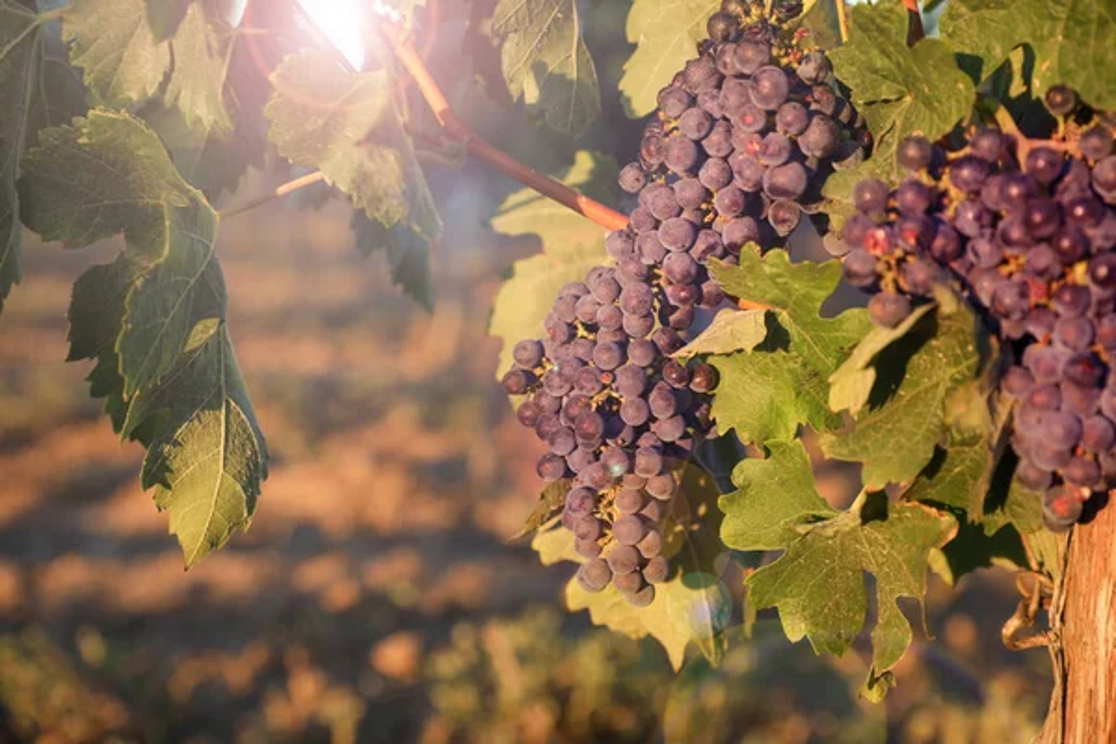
What distance is the grape leaf at 832,557 from the camera at? Answer: Its depth is about 769 millimeters.
How far does the camera sit from the grape cluster at 612,421? Answer: 832 millimeters from the camera.
At what distance from the camera does the grape bunch hanging at 1016,281 appear? Answer: 648 millimeters.
